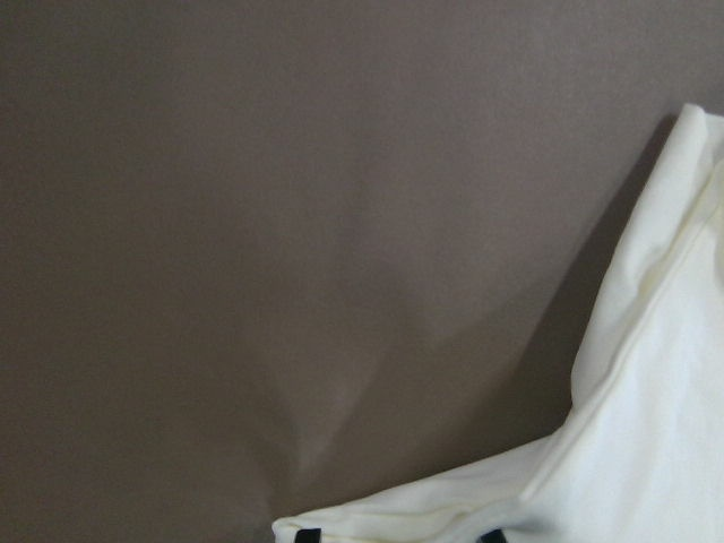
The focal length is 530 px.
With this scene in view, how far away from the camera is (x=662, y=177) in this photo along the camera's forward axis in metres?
0.19

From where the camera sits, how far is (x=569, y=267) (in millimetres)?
188

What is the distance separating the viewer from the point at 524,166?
184 millimetres

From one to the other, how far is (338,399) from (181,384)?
50mm

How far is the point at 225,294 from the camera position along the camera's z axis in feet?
0.54

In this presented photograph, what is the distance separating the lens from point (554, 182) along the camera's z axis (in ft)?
0.61

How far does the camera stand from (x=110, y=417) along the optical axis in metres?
0.16

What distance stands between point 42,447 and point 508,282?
0.513 ft

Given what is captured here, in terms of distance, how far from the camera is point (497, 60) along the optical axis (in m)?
0.18

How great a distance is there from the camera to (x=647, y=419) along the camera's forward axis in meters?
0.16

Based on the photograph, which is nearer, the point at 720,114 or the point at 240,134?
the point at 240,134

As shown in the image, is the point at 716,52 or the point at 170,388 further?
the point at 716,52

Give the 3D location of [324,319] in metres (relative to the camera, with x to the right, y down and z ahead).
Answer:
(-0.013, 0.015, 0.171)

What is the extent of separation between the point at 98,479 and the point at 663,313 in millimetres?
184

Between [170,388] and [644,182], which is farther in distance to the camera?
[644,182]

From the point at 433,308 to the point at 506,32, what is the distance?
3.88 inches

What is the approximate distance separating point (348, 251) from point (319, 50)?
0.07 meters

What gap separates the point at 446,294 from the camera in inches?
7.06

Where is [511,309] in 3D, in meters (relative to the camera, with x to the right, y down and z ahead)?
(0.052, 0.012, 0.184)

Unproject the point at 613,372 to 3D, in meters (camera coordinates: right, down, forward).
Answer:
(0.076, 0.030, 0.159)

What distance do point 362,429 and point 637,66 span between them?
6.45 inches
